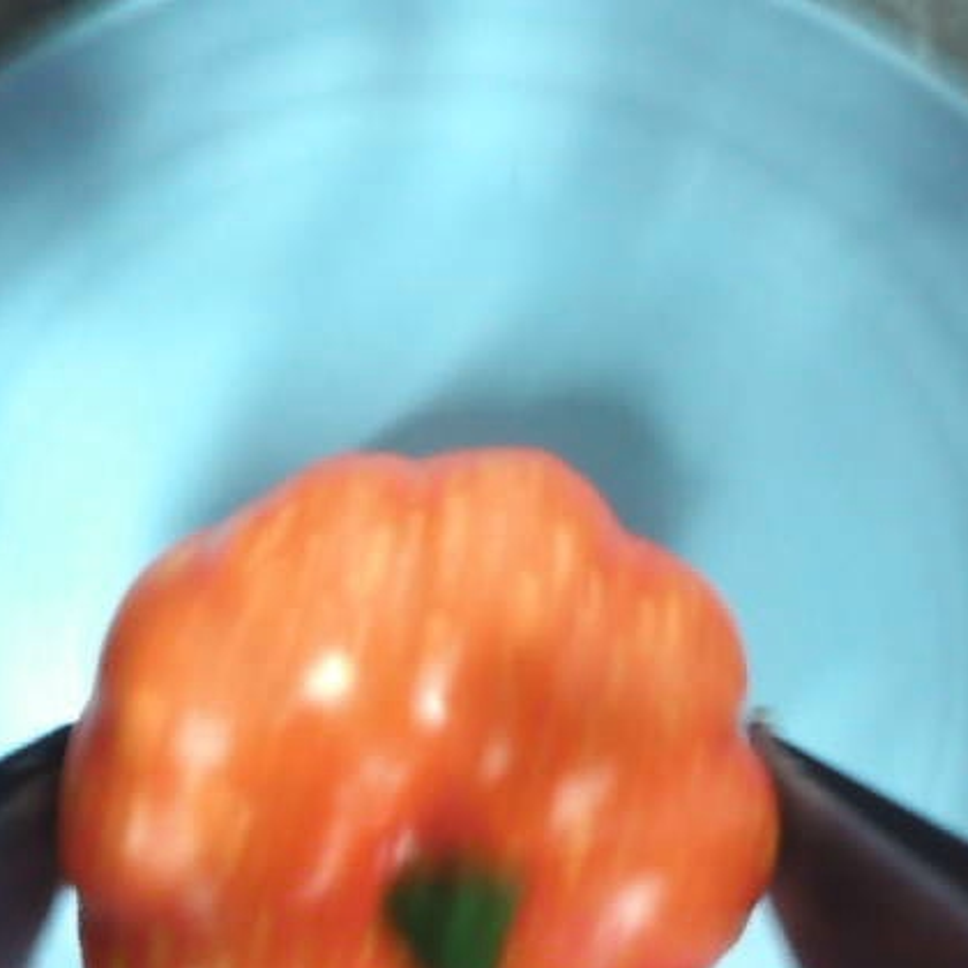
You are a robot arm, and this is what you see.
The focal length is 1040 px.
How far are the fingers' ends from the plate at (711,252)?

82 mm, roughly.

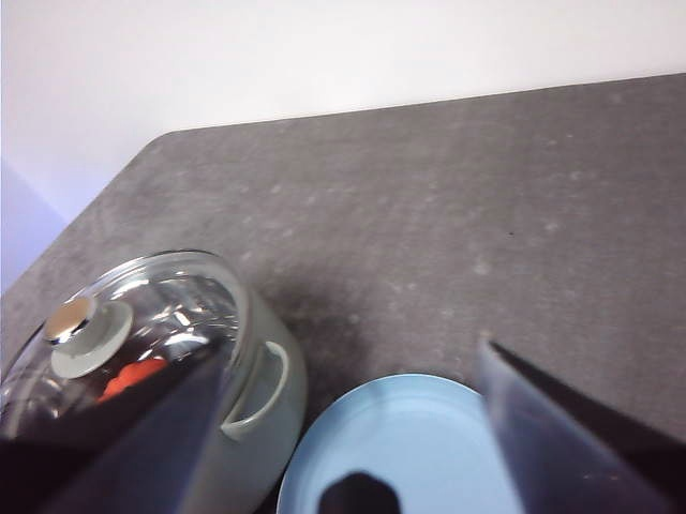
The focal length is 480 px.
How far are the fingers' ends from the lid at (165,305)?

403 mm, roughly.

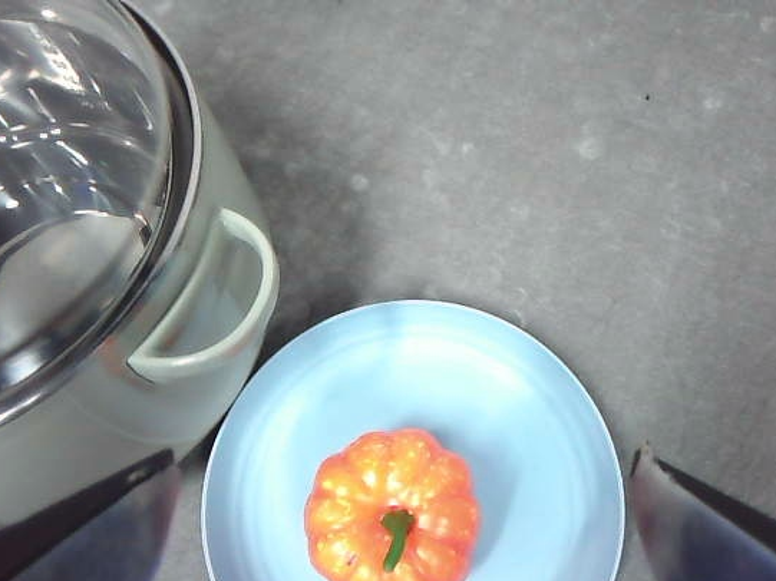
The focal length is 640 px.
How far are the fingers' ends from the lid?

325 mm, roughly.

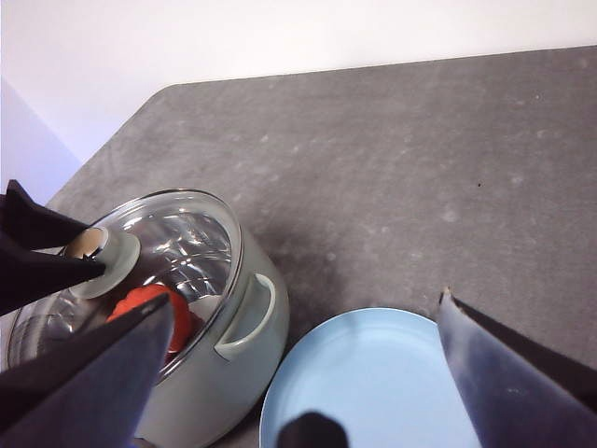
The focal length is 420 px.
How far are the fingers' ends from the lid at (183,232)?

372 mm, roughly.

